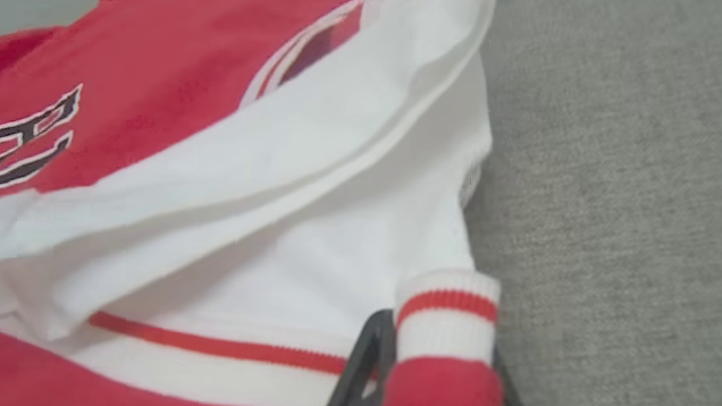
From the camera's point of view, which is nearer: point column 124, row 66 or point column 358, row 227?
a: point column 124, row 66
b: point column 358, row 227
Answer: b
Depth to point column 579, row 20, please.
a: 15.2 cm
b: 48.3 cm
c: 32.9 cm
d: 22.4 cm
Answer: a
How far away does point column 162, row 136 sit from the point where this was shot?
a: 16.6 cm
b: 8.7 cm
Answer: a
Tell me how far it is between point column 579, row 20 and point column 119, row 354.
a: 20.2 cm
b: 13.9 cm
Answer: b
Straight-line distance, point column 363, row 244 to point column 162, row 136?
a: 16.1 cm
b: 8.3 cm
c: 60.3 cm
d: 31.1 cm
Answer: b
